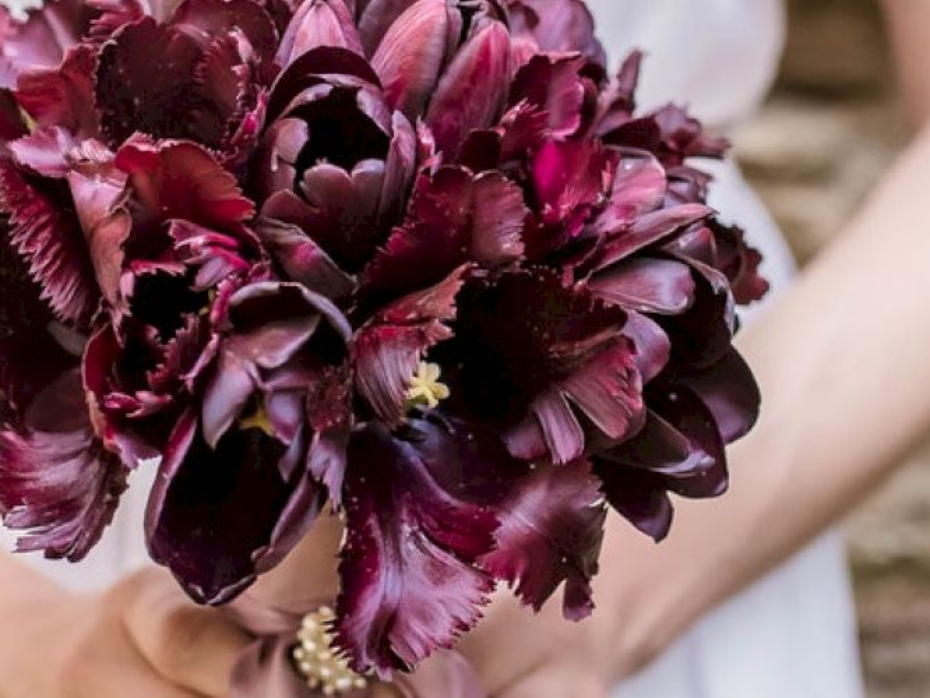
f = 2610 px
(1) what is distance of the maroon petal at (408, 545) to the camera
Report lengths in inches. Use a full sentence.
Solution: Seen from the camera, the maroon petal at (408, 545) lies at a depth of 24.9 in.
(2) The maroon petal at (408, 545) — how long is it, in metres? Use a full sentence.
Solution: At its longest, the maroon petal at (408, 545) measures roughly 0.061 m.
